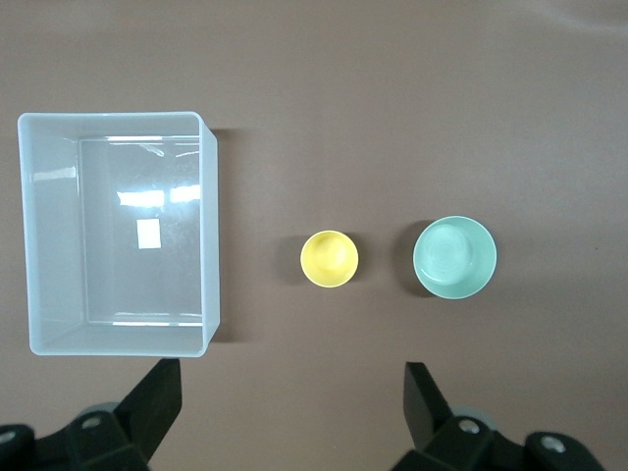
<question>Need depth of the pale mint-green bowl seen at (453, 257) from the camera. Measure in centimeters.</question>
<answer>58.7 centimeters.</answer>
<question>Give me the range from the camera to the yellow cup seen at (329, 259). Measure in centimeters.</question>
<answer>58.6 centimeters.</answer>
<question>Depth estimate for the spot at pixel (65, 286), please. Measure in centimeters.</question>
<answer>56.9 centimeters.</answer>
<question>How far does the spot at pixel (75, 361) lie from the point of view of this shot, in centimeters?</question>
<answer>60.8 centimeters.</answer>
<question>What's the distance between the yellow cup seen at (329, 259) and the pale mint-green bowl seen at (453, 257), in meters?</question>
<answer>0.193 meters.</answer>
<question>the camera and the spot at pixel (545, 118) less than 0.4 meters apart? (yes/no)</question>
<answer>No.</answer>
